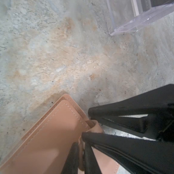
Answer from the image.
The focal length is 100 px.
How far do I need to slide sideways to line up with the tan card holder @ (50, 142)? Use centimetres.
2.9 centimetres left.

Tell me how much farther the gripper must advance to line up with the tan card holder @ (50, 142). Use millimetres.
Around 6 millimetres.

